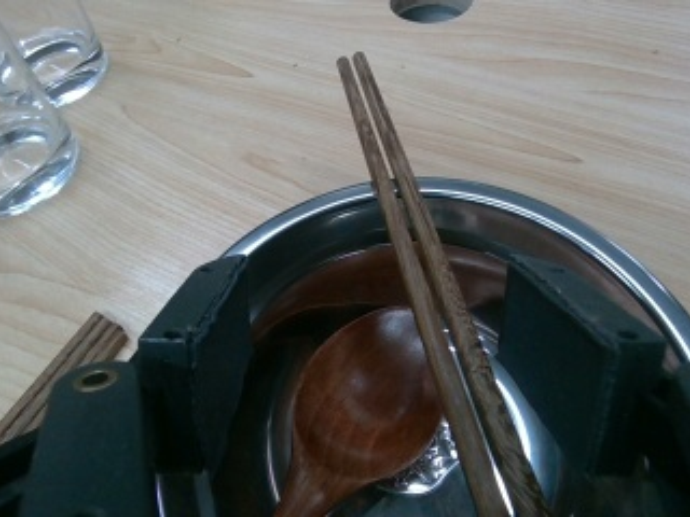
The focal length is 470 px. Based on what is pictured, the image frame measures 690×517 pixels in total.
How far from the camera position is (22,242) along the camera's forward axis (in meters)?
0.213

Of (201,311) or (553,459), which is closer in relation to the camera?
(201,311)

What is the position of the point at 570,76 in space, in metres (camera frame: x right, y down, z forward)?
(0.112, -0.091, 0.235)

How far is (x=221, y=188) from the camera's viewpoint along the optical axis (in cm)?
21.8

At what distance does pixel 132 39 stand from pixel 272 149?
150 millimetres

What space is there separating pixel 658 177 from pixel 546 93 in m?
0.066

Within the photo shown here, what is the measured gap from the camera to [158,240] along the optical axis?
20.6cm

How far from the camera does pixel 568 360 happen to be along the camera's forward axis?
7.8 cm

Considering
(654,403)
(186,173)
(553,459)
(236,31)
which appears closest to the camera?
(654,403)

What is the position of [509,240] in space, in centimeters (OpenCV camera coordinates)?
(4.8, -0.5, 13.8)

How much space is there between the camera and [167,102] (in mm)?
258

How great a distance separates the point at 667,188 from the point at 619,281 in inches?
3.96

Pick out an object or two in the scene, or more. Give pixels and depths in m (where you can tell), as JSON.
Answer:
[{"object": "chopsticks", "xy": [425, 281]}, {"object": "steel bowl", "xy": [635, 283], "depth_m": 0.118}, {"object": "wooden spoon", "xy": [365, 406], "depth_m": 0.132}]

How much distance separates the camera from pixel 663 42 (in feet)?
0.792

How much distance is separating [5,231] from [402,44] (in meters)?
0.227

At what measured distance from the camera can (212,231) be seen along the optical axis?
0.205 meters

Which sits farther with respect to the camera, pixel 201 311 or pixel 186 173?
pixel 186 173

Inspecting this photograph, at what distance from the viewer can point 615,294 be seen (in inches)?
4.79
